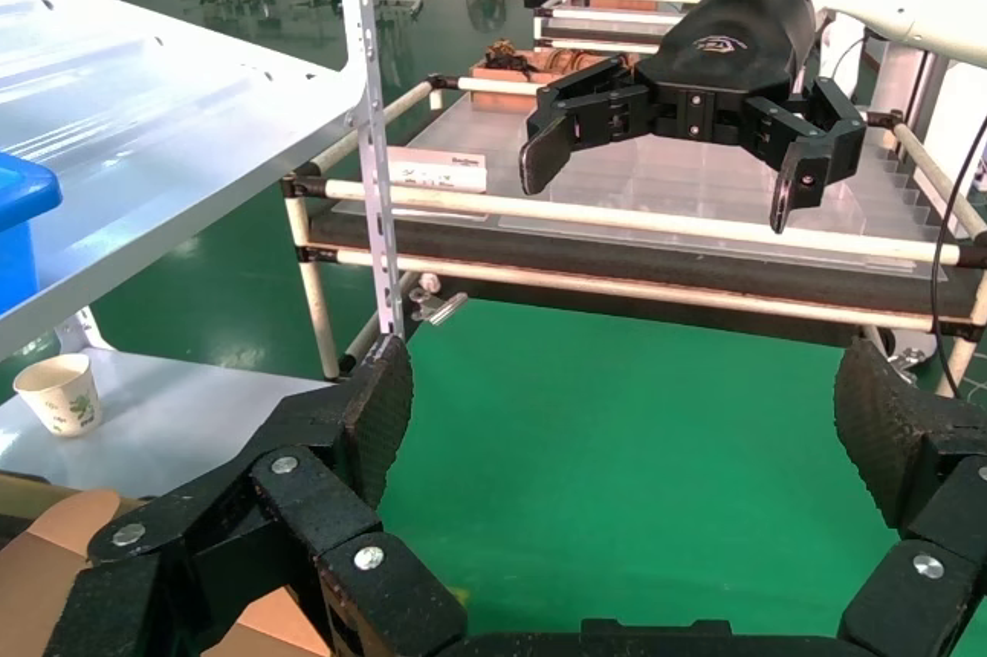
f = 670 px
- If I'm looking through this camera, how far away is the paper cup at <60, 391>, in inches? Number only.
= 28.5
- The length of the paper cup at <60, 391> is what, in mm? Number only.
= 93
